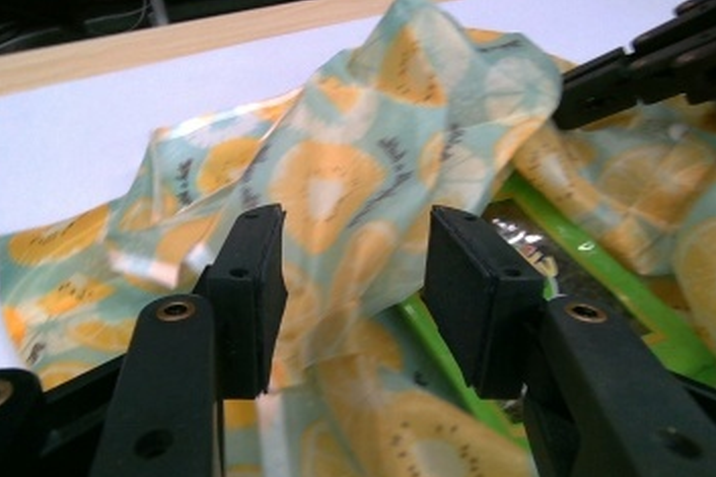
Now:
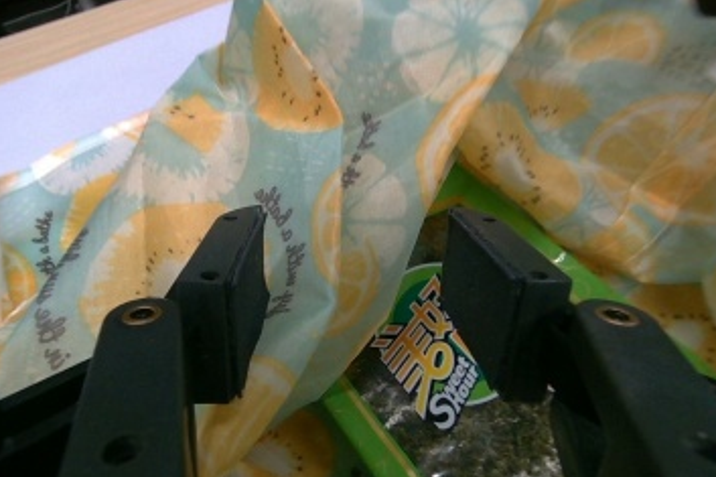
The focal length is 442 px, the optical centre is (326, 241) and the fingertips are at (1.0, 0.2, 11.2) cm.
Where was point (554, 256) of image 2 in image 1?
[580, 243]
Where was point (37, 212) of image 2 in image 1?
[181, 158]
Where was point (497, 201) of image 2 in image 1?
[538, 198]
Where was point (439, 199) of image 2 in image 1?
[500, 191]
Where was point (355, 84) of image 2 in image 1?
[453, 102]
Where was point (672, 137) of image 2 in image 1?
[653, 172]
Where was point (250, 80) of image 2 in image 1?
[372, 75]
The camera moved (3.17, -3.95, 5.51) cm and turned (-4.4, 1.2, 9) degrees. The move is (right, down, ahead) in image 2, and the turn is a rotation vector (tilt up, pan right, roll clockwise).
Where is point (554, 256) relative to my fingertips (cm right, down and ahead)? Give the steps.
Same point in image 1: (580, 243)
Lens distortion: small
Corrected for the turn = (580, 243) rotated by (4.4, -1.2, -9) degrees = (564, 170)
Parallax in y = 170 − 256 = -86 px
Pixels from centre = 170 − 241 = -71 px
Depth = (focal length × move down − pixels from centre × move ahead) ÷ parallax = (442 × (-3.95) − (-71) × 5.51) ÷ (-86) = (-1745.9 − (-391.21)) ÷ (-86) = -1354.69 ÷ (-86) = 15.8 cm
Right of the camera = (x − centre x) × depth ÷ focal length = (554 − 326) × 15.8 ÷ 442 = 8.2 cm
Down from the camera = (y − centre y) × depth ÷ focal length = (256 − 241) × 15.8 ÷ 442 = 0.5 cm
From the fingertips = (right, down, depth) − fingertips = (8.2, 0.5, 15.8) − (1.0, 0.2, 11.2) = (7.2, 0.3, 4.6) cm
Between the fingers? no
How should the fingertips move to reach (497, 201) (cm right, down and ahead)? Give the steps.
Same point in image 1: (538, 198)
Lens distortion: small
Corrected for the turn = (538, 198) rotated by (4.4, -1.2, -9) degrees = (517, 132)
Parallax in y = 132 − 201 = -69 px
Pixels from centre = 132 − 241 = -109 px
Depth = (focal length × move down − pixels from centre × move ahead) ÷ parallax = (442 × (-3.95) − (-109) × 5.51) ÷ (-69) = (-1745.9 − (-600.59)) ÷ (-69) = -1145.31 ÷ (-69) = 16.6 cm
Right of the camera = (x − centre x) × depth ÷ focal length = (497 − 326) × 16.6 ÷ 442 = 6.4 cm
Down from the camera = (y − centre y) × depth ÷ focal length = (201 − 241) × 16.6 ÷ 442 = -1.5 cm
From the fingertips = (right, down, depth) − fingertips = (6.4, -1.5, 16.6) − (1.0, 0.2, 11.2) = (5.4, -1.7, 5.4) cm
Between the fingers? no
